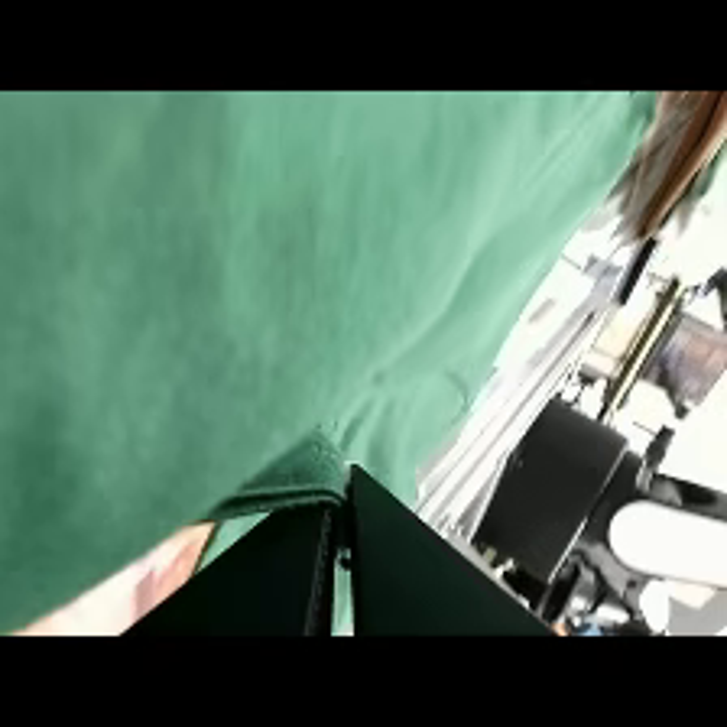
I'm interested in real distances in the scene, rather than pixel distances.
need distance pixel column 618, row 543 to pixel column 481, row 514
10.5 centimeters
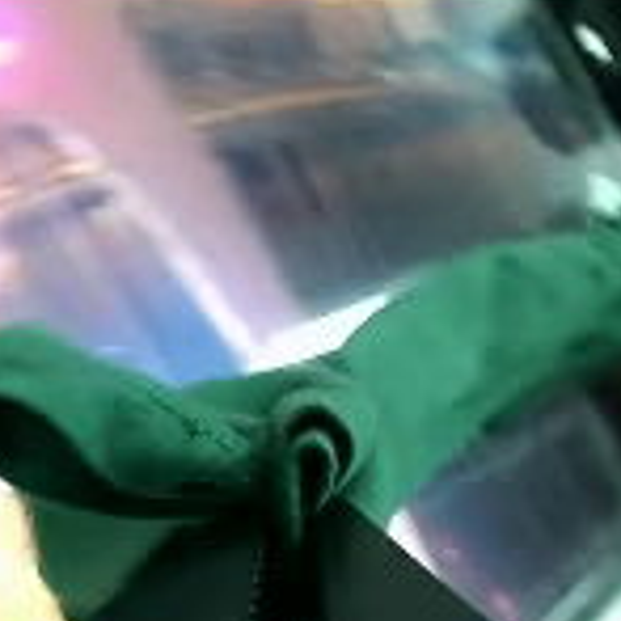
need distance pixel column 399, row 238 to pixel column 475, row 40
38.3 centimeters
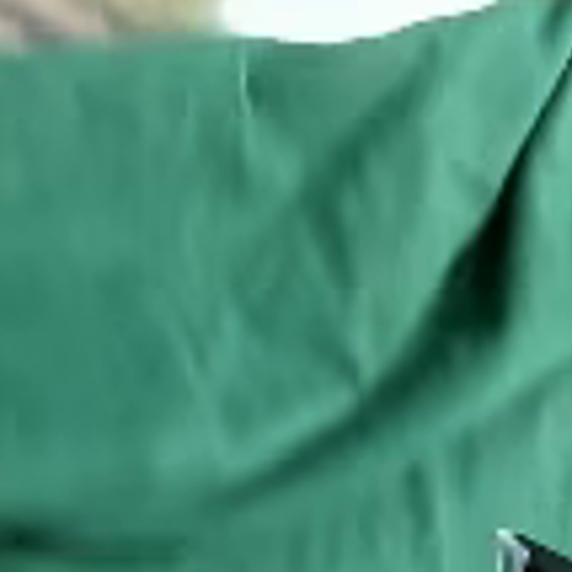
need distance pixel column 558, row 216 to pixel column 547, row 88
4.8 centimeters
